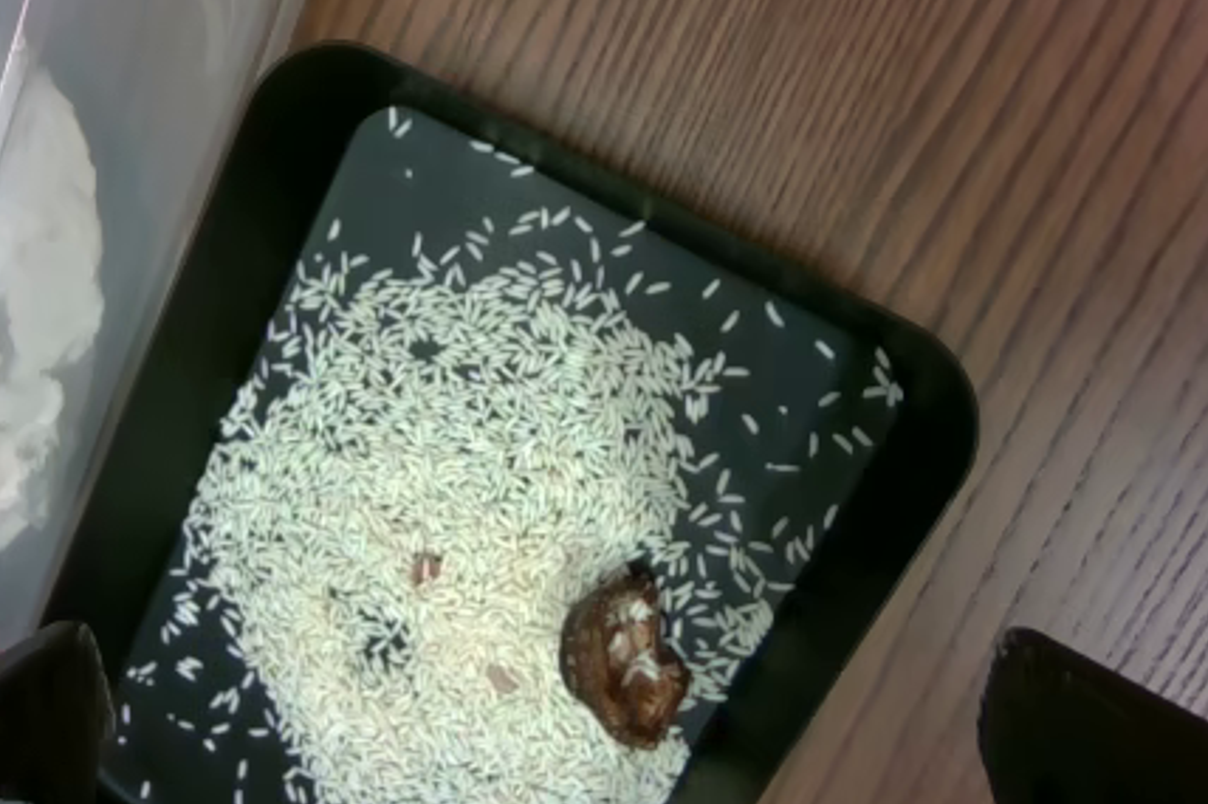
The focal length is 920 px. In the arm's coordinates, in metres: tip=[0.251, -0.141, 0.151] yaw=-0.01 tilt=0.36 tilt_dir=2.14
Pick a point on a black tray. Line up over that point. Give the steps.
Black tray: at (337, 86)
Spot straight below the gripper: (659, 396)
Error right in the picture ≈ -0.084 m
Error up in the picture ≈ 0.082 m
Picture right, in the arm's axes = (cos(yaw), sin(yaw)) = (cos(-0.01), sin(-0.01)) = (1.000, -0.010)
Picture up, in the arm's axes = (-sin(yaw), cos(yaw)) = (0.010, 1.000)
Move = error right × picture right + error up × picture up = -0.084 × (1.000, -0.010) + 0.082 × (0.010, 1.000) = (-0.083, 0.083) m
Goal = tip + move = (0.251, -0.141) + (-0.083, 0.083) = (0.168, -0.058) m
Length of the move = √((-0.083)² + 0.083²) = 0.117 m
Lined up before moving (within 0.02 m)? 0.117 ≥ 0.02, so no
